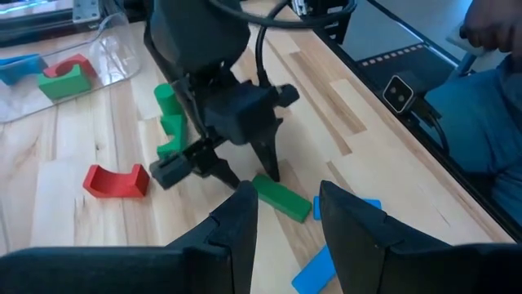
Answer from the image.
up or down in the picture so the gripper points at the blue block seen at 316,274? down
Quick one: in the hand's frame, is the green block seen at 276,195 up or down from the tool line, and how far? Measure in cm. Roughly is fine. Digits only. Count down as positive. 10
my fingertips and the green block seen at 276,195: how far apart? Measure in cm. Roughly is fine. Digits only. 20
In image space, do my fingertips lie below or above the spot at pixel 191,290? above
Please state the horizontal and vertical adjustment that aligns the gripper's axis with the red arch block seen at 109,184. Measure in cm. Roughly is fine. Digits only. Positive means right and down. (-20, 9)
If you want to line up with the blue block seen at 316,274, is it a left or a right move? right
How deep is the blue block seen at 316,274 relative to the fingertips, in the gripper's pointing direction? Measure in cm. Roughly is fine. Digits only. 10
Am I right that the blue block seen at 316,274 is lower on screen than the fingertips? yes
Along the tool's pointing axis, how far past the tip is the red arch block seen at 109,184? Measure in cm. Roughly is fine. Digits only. 18
